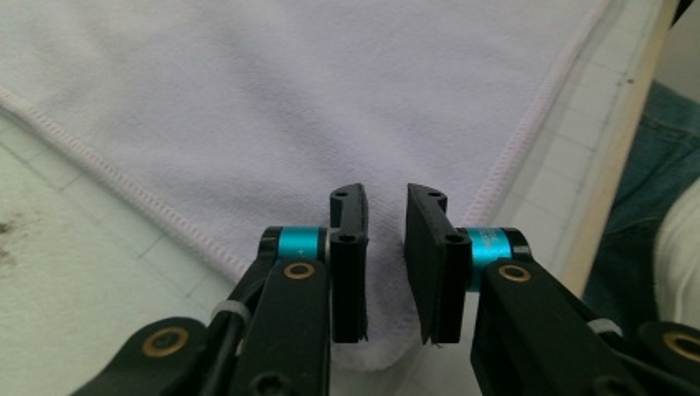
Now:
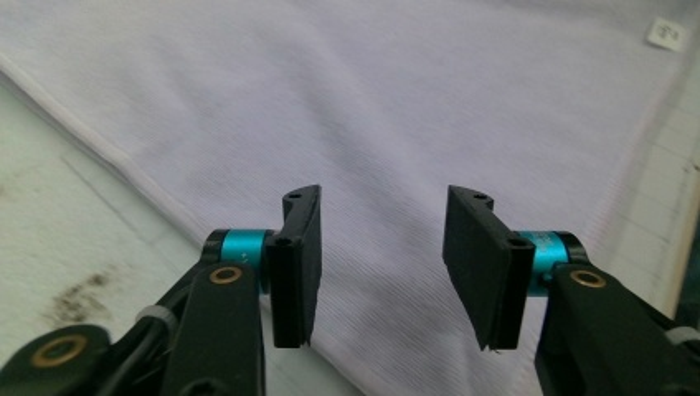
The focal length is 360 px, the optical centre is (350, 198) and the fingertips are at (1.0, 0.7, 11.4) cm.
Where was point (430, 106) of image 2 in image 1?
[355, 36]
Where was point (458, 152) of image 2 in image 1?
[381, 78]
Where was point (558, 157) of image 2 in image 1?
[486, 77]
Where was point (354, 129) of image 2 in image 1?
[274, 62]
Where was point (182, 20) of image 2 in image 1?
out of view
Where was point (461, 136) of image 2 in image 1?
[387, 62]
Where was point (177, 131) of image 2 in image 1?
[87, 77]
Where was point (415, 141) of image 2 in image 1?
[337, 70]
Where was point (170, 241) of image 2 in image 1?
[81, 186]
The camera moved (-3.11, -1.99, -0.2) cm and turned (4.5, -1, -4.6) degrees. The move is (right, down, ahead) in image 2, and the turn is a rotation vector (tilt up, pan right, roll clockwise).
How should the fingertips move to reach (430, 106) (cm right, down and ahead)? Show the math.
In image 1: (355, 36)
Lens distortion: small
Without the rotation = (355, 36) rotated by (-4.5, 1, 4.6) degrees = (373, 70)
Parallax in x = 373 - 430 = -57 px
Pixels from centre = 373 - 350 = 23 px
Depth = (focal length · move right - pixels from centre · move ahead) / parallax = (360 · (-3.11) - 23 · (-0.2)) / (-57) = (-1119.6 - (-4.6)) / (-57) = -1115 / (-57) = 19.6 cm
Right of the camera = (x - centre x) · depth / focal length = (430 - 350) · 19.6 / 360 = 4.4 cm
Down from the camera = (y - centre y) · depth / focal length = (106 - 198) · 19.6 / 360 = -5.0 cm
Offset = (right, down, depth) - fingertips = (4.4, -5.0, 19.6) - (1.0, 0.7, 11.4) = (3.4, -5.7, 8.2) cm
Between the fingers? no
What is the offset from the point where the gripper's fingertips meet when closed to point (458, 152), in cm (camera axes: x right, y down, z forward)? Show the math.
In image 1: (381, 78)
Lens distortion: small
Without the rotation = (381, 78) rotated by (-4.5, 1, 4.6) degrees = (395, 111)
Parallax in x = 395 - 458 = -63 px
Pixels from centre = 395 - 350 = 45 px
Depth = (focal length · move right - pixels from centre · move ahead) / parallax = (360 · (-3.11) - 45 · (-0.2)) / (-63) = (-1119.6 - (-9)) / (-63) = -1110.6 / (-63) = 17.6 cm
Right of the camera = (x - centre x) · depth / focal length = (458 - 350) · 17.6 / 360 = 5.3 cm
Down from the camera = (y - centre y) · depth / focal length = (152 - 198) · 17.6 / 360 = -2.2 cm
Offset = (right, down, depth) - fingertips = (5.3, -2.2, 17.6) - (1.0, 0.7, 11.4) = (4.3, -2.9, 6.2) cm
Between the fingers? no
